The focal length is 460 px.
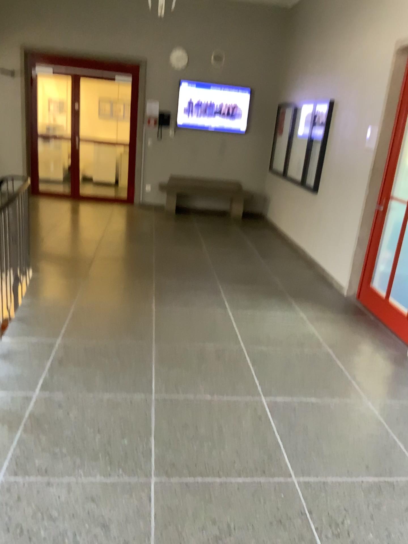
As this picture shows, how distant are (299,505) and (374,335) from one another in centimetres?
207

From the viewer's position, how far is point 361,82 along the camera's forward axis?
4648mm

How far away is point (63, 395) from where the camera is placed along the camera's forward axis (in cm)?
262

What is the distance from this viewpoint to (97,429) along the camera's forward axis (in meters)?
2.38

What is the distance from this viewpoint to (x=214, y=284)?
14.9 feet

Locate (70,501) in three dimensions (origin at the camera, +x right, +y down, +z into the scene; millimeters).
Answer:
(-566, 1001, 1936)

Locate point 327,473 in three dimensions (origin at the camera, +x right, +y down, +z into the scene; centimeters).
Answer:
(61, 102, 223)

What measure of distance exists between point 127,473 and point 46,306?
1.95m

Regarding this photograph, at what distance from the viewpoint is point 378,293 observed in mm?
4324

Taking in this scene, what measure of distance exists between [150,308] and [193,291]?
1.92 ft

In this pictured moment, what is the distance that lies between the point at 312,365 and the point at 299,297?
130 centimetres

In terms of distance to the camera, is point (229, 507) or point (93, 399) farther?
point (93, 399)

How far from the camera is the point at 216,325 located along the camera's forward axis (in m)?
3.69

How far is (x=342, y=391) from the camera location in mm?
2938

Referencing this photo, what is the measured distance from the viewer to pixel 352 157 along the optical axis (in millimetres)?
4781

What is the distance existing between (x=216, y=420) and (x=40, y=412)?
961mm

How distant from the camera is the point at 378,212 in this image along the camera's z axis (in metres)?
4.47

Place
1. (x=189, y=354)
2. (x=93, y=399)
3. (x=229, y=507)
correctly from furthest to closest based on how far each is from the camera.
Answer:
1. (x=189, y=354)
2. (x=93, y=399)
3. (x=229, y=507)

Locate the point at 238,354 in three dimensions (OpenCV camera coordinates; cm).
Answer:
(25, 64, 326)

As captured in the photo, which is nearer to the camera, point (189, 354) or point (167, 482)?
point (167, 482)

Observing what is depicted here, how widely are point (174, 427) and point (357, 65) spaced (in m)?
4.14

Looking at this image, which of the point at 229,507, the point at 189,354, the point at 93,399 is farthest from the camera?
the point at 189,354

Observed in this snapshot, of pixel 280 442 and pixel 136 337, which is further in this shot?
pixel 136 337
